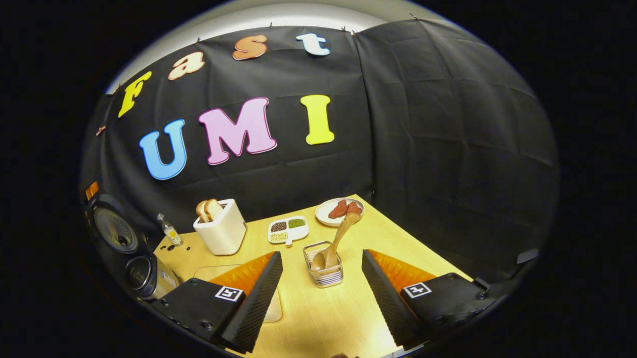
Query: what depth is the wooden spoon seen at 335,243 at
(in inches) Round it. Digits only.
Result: 13
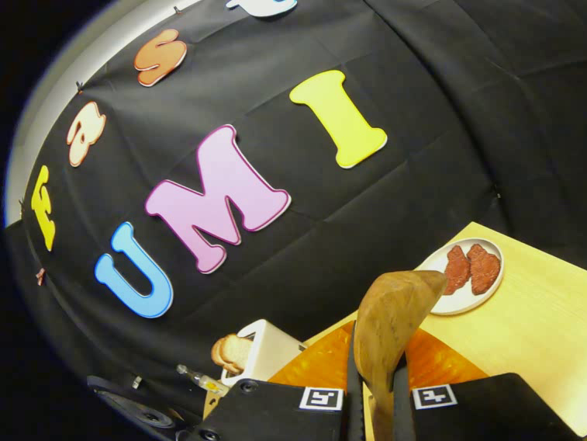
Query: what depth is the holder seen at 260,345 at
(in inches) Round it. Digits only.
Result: 18
